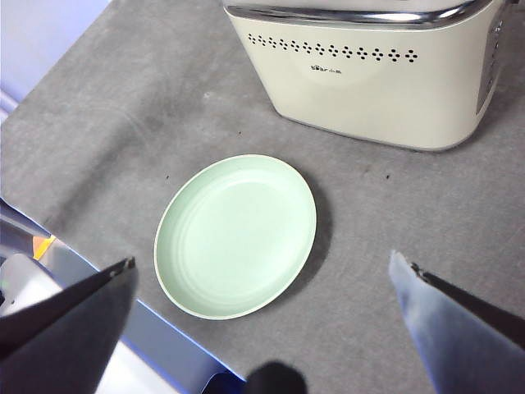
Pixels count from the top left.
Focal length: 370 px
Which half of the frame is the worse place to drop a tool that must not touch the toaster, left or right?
Right.
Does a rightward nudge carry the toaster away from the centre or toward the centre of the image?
Away from the centre.
